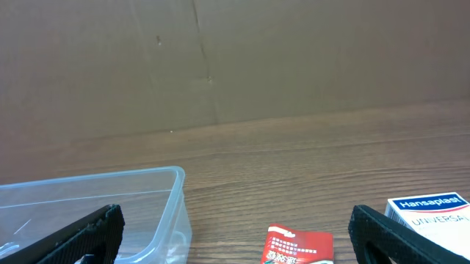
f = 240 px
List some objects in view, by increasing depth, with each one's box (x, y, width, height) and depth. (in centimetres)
1. white blue bandage box: [386, 192, 84, 68]; 24.4 cm
2. red packet: [261, 224, 72, 40]; 25.5 cm
3. clear plastic container: [0, 166, 192, 98]; 32.2 cm

